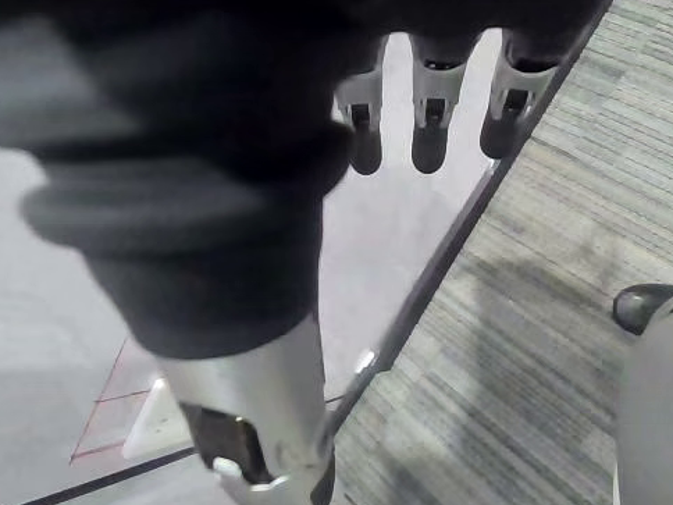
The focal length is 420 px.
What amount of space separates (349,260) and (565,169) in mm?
357

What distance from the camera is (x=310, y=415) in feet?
0.251

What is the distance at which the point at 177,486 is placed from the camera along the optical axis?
1.434ft

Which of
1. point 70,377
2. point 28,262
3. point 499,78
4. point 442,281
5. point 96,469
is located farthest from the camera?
point 442,281

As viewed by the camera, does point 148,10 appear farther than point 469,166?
No

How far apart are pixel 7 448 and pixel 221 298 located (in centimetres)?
30.2

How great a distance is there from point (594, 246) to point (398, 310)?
28.5 centimetres

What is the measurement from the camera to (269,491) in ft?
0.255

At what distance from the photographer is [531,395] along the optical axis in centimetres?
55.4

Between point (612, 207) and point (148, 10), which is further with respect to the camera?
point (612, 207)

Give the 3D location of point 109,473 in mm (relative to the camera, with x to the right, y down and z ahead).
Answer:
(-186, 182, 349)

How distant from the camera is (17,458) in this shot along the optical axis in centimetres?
27.4

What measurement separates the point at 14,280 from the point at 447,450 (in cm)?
58.1

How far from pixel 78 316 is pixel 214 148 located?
0.820 ft

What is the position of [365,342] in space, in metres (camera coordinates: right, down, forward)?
(0.043, 0.132, 0.602)

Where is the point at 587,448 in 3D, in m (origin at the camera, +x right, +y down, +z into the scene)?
(0.331, 0.258, 0.513)

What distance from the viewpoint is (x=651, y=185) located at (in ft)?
1.685

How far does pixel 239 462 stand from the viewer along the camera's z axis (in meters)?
0.073

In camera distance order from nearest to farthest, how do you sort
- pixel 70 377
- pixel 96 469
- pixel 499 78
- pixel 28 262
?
pixel 499 78 < pixel 28 262 < pixel 70 377 < pixel 96 469

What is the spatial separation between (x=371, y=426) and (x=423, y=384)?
0.384ft

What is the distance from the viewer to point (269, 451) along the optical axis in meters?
0.073

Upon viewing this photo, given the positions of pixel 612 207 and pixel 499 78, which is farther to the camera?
pixel 612 207

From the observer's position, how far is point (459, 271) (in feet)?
2.057
